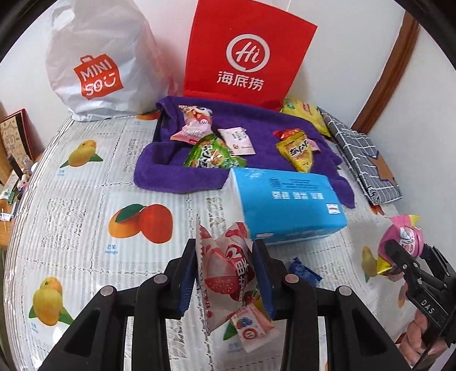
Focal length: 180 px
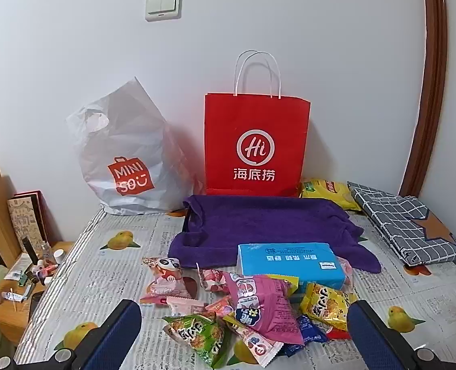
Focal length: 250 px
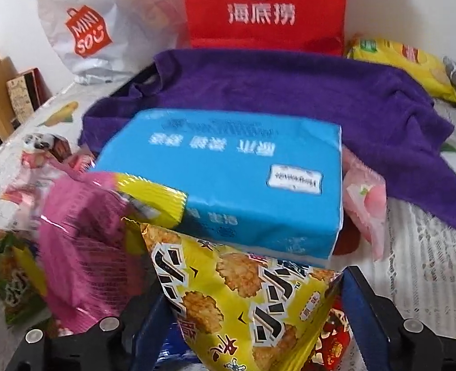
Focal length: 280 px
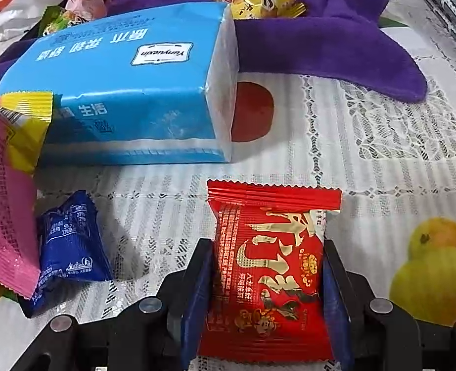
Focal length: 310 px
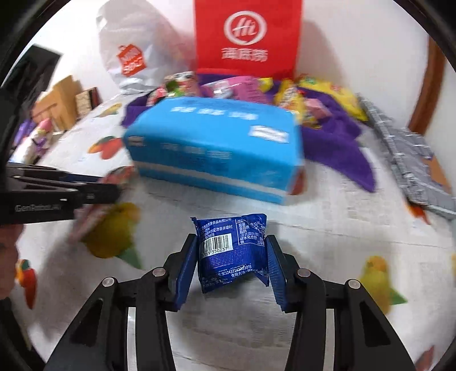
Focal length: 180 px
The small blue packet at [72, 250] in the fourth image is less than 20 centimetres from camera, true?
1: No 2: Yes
2
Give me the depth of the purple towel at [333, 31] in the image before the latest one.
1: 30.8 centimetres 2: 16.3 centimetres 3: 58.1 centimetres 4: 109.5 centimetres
2
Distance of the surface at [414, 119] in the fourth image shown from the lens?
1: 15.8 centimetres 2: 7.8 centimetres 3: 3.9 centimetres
1
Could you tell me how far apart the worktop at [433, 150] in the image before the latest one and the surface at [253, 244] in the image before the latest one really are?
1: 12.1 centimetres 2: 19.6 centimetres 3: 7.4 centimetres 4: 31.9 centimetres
1
